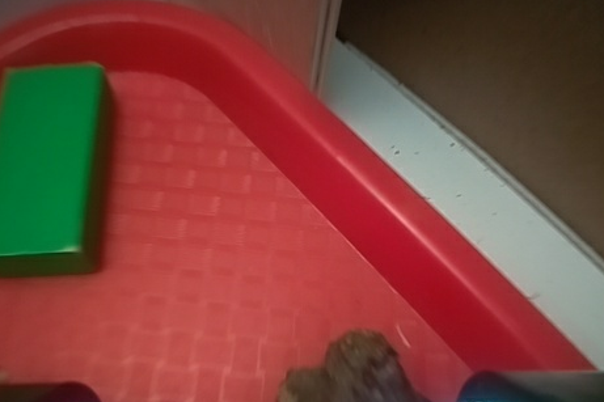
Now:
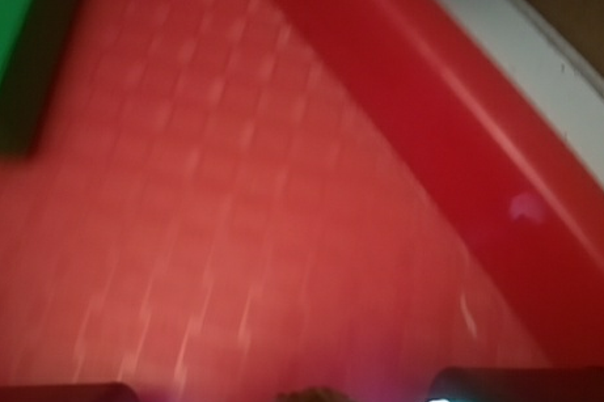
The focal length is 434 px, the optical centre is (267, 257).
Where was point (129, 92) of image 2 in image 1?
[155, 214]
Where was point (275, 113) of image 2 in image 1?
[257, 215]
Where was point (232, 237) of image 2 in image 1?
[242, 306]
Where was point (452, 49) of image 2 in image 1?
[367, 168]
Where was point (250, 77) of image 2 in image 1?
[237, 192]
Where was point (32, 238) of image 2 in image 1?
[109, 326]
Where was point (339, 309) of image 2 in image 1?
[319, 343]
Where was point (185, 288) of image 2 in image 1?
[217, 345]
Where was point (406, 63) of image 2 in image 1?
[339, 178]
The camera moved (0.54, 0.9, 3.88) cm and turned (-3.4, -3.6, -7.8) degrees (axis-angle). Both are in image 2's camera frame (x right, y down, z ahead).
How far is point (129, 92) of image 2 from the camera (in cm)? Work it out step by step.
Same point in image 1: (155, 214)
Lens distortion: small
Corrected for the turn = (155, 214) rotated by (3.4, 3.6, 7.8) degrees = (191, 176)
Disparity in y = 176 − 92 = 84 px
Pixels from centre = 176 − 257 = -81 px
Depth = (focal length × move down − pixels from centre × move ahead) / disparity = (434 × 0.9 − (-81) × 3.88) / 84 = (390.6 − (-314.28)) / 84 = 704.88 / 84 = 8.4 cm
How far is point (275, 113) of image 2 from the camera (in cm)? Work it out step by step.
Same point in image 1: (257, 215)
Lens distortion: small
Corrected for the turn = (257, 215) rotated by (3.4, 3.6, 7.8) degrees = (292, 190)
Disparity in y = 190 − 113 = 77 px
Pixels from centre = 190 − 257 = -67 px
Depth = (focal length × move down − pixels from centre × move ahead) / disparity = (434 × 0.9 − (-67) × 3.88) / 77 = (390.6 − (-259.96)) / 77 = 650.56 / 77 = 8.4 cm
